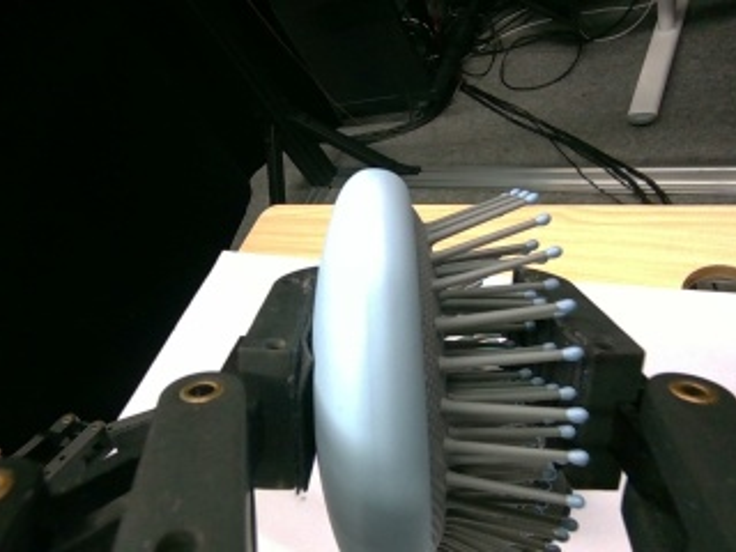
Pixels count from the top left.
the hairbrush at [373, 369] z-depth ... 7 cm
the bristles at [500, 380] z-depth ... 9 cm
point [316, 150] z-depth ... 170 cm
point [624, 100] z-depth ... 136 cm
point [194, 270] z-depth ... 147 cm
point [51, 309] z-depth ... 111 cm
